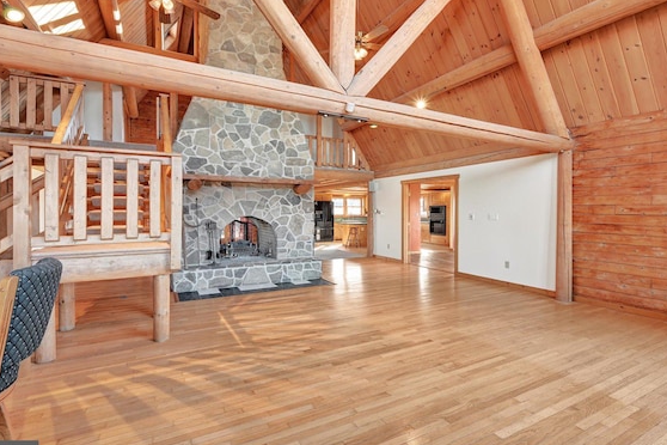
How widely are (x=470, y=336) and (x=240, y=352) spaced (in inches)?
88.0

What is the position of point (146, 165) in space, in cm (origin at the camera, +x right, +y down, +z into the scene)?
(-185, -56, 340)

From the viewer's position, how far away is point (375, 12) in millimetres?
5991

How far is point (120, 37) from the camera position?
22.1 feet

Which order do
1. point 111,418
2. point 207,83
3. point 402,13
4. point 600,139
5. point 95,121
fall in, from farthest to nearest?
point 95,121 > point 402,13 > point 600,139 > point 207,83 > point 111,418

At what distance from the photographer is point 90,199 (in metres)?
4.41

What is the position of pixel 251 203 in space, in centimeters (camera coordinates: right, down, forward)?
(-138, -32, 581)

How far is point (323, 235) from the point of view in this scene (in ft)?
41.9

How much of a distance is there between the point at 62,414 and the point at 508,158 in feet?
20.2

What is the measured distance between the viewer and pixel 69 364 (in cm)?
289

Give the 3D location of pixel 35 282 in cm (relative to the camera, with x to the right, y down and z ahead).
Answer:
(-146, 29, 171)

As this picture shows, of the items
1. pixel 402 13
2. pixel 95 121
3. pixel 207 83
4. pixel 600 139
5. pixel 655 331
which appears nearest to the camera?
pixel 207 83

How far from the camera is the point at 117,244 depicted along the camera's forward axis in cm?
322

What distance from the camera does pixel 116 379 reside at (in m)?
2.63

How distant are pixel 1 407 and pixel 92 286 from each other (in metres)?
4.52

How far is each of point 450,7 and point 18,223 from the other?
5.63 m

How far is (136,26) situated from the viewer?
760cm

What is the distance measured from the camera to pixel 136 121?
9587 mm

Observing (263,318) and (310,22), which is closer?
(263,318)

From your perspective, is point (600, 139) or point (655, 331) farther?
point (600, 139)

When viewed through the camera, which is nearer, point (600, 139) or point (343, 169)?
point (600, 139)

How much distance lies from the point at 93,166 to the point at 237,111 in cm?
224

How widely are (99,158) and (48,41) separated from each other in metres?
1.12
